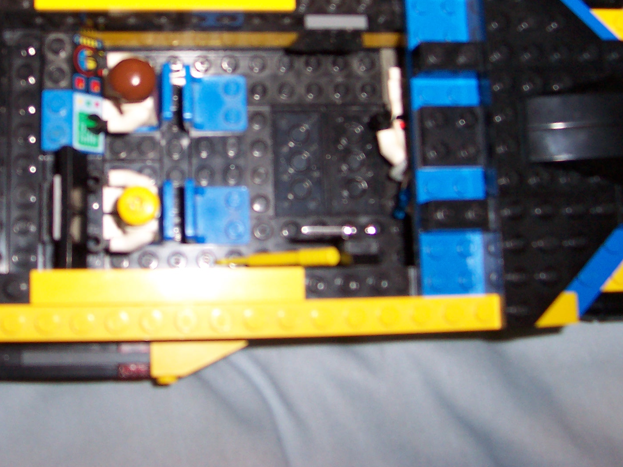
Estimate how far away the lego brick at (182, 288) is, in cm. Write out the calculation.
Endpoints: (30, 286), (305, 285)
Real size ≈ 6.5 cm
Size in pixels = √((305 − 30)² + (286 − 285)²) = 275 px
Focal length ≈ 960 px
Depth = focal length × real size ÷ size in pixels = 960 × 6.5 ÷ 275 = 22.7 cm
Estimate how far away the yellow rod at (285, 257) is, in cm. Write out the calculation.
Endpoints: (216, 260), (340, 260)
Real size ≈ 3.4 cm
Size in pixels = 340 − 216 = 124 px
Depth = focal length × real size ÷ size in pixels = 960 × 3.4 ÷ 124 = 26.3 cm
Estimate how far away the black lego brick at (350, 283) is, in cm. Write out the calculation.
Endpoints: (305, 282), (408, 280)
Real size ≈ 2.6 cm
Size in pixels = √((408 − 305)² + (282 − 280)²) = 103 px
Depth = focal length × real size ÷ size in pixels = 960 × 2.6 ÷ 103 = 24.2 cm
